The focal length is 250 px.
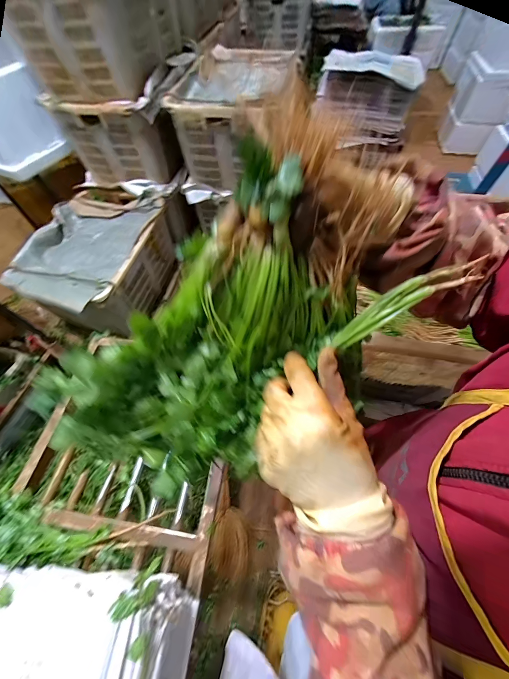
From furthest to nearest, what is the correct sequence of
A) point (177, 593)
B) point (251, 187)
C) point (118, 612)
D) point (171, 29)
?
point (171, 29), point (177, 593), point (118, 612), point (251, 187)

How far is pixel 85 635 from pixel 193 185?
1.508 meters

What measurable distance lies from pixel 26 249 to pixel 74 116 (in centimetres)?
61.0

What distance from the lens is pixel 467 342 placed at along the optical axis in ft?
1.325

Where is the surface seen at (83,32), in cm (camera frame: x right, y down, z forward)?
(-59.6, -107.3, 88.8)

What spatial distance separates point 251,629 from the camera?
39.44 inches

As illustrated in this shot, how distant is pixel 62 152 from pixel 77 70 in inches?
19.05

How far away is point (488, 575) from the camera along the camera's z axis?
0.160 meters

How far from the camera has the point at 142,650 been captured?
12.15 inches

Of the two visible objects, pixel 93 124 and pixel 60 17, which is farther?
pixel 93 124

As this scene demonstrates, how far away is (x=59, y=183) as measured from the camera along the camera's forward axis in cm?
139.9

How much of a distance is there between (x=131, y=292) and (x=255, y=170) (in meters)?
1.127

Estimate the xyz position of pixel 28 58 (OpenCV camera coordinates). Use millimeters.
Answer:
(-902, -1122, 1013)

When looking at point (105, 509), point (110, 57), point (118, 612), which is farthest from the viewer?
point (110, 57)

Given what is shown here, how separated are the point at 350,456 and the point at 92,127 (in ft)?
5.183

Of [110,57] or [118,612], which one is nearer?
[118,612]

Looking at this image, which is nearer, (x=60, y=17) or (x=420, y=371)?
(x=420, y=371)

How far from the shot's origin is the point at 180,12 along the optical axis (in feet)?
4.149

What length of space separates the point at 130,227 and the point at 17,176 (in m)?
0.635

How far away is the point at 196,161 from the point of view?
1.204m

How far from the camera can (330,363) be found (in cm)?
20.8

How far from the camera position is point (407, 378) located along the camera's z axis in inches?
22.51

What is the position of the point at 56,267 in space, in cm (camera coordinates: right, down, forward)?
(-86.1, -31.2, 110.7)
